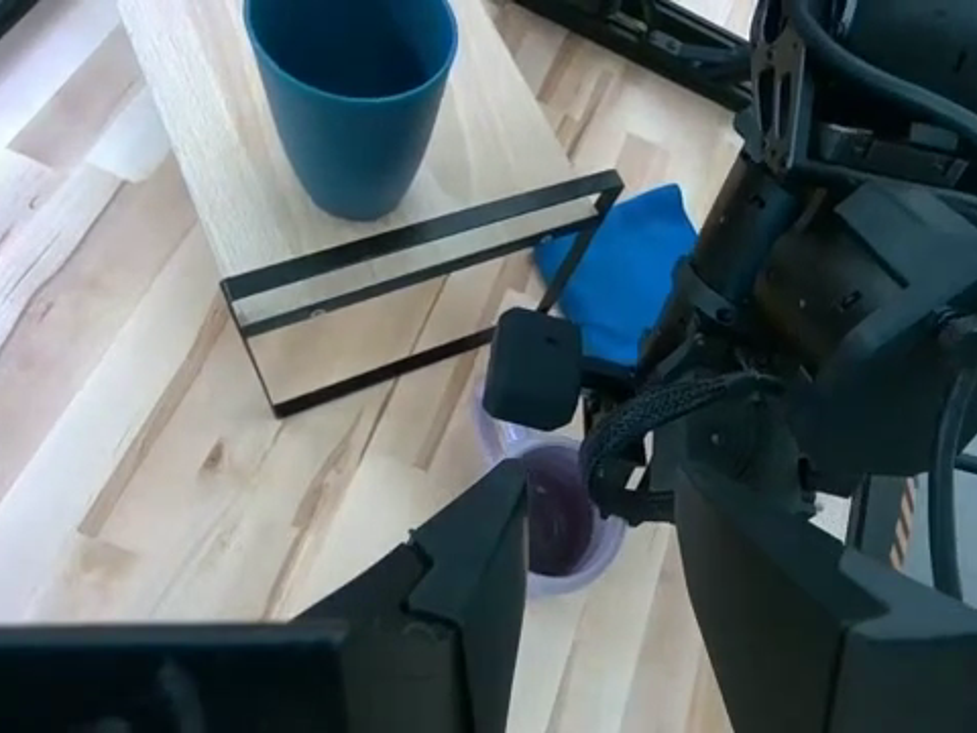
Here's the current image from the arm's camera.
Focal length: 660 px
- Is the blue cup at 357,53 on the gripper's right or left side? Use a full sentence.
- To grasp the blue cup at 357,53, the jaws have to slide left.
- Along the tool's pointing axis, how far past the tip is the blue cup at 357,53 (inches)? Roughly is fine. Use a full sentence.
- To be level with the blue cup at 357,53, the gripper must still advance 9 inches.
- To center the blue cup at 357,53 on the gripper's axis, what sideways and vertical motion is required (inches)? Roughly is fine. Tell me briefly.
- Move the gripper 4 inches left and 4 inches up.
